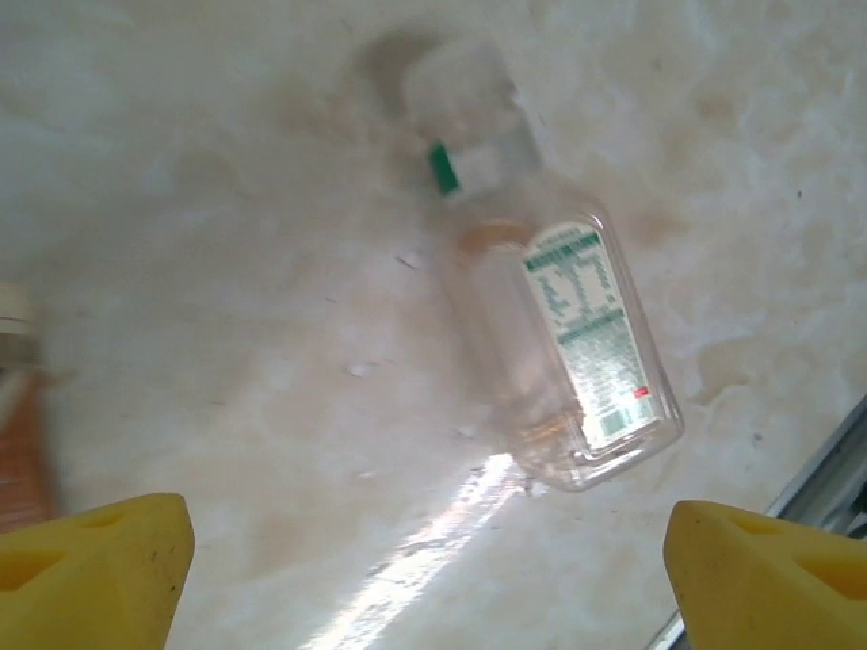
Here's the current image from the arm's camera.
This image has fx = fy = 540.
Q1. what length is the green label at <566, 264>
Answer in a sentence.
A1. In the real world, the longest dimension of the green label at <566, 264> is about 7.6 centimetres.

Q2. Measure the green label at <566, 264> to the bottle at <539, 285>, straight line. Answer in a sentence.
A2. The green label at <566, 264> and the bottle at <539, 285> sit about 1.2 centimetres from each other.

